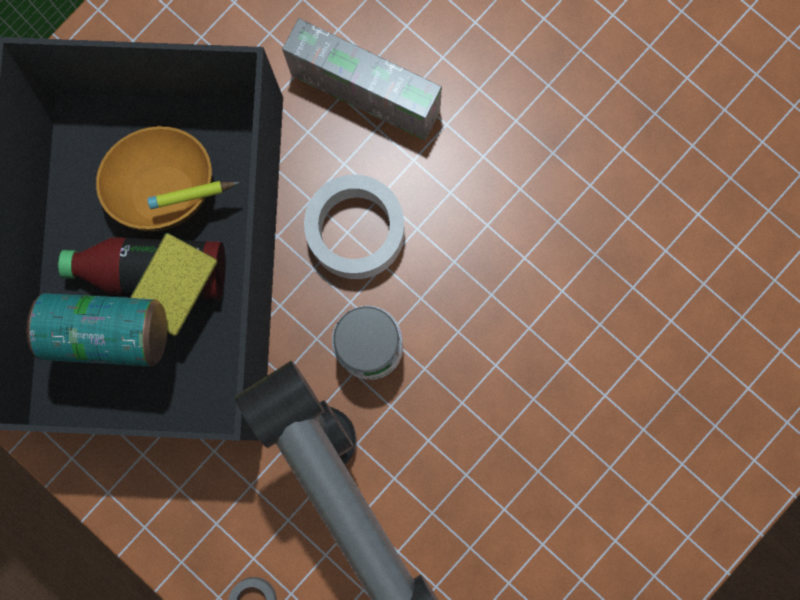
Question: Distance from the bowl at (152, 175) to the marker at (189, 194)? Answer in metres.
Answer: Around 0.09 m, point to point.

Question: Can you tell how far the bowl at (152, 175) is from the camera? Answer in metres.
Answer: Roughly 1.30 m from the viewpoint.

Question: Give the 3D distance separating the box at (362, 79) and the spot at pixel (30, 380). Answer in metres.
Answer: Around 0.48 m, point to point.

